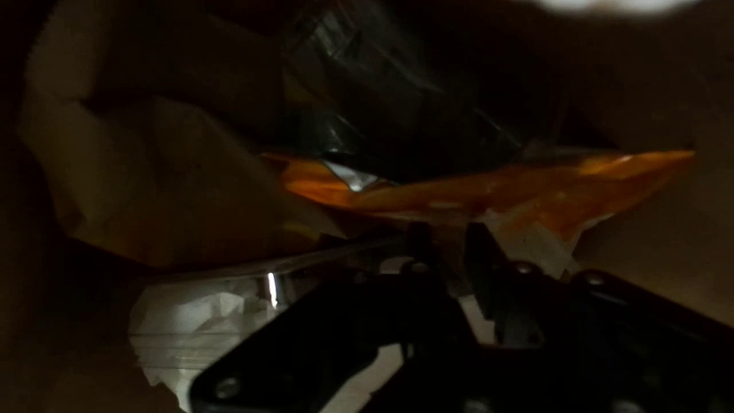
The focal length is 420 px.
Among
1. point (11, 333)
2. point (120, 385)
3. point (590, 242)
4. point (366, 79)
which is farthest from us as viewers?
point (590, 242)

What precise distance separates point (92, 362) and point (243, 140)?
128 mm

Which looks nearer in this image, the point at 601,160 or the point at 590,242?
the point at 601,160

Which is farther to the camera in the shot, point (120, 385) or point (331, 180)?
point (120, 385)

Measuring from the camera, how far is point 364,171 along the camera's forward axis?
150 millimetres

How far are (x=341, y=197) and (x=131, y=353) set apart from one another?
0.145 metres

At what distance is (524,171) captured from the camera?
5.36 inches

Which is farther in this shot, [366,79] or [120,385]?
[366,79]

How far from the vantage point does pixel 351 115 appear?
9.53 inches

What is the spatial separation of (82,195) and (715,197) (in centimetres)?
29.9

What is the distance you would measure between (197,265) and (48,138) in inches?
4.94

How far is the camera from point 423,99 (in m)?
0.253

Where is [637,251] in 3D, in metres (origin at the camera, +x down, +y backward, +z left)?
(0.027, -0.264, -0.168)

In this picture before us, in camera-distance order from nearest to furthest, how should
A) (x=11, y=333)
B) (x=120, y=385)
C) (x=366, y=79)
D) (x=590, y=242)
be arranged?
1. (x=11, y=333)
2. (x=120, y=385)
3. (x=366, y=79)
4. (x=590, y=242)

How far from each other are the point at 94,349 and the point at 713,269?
0.319m

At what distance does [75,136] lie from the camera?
0.457ft

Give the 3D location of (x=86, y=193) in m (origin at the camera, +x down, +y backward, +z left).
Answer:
(-0.006, -0.157, 0.106)

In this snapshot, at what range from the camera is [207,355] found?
173mm

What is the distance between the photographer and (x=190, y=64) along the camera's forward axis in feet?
0.645

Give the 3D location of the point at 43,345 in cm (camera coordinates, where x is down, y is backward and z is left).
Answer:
(6.0, -18.4, 14.3)

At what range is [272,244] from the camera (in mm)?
267

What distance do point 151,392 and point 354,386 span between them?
0.333ft

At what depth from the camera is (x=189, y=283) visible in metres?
0.190
